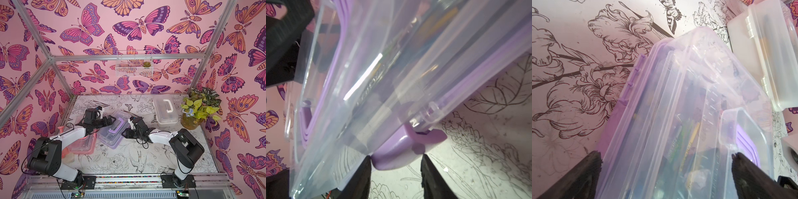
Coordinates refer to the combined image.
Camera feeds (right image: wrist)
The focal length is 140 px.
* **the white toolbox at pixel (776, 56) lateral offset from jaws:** 26.5 cm to the right
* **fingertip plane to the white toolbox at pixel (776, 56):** 26.4 cm
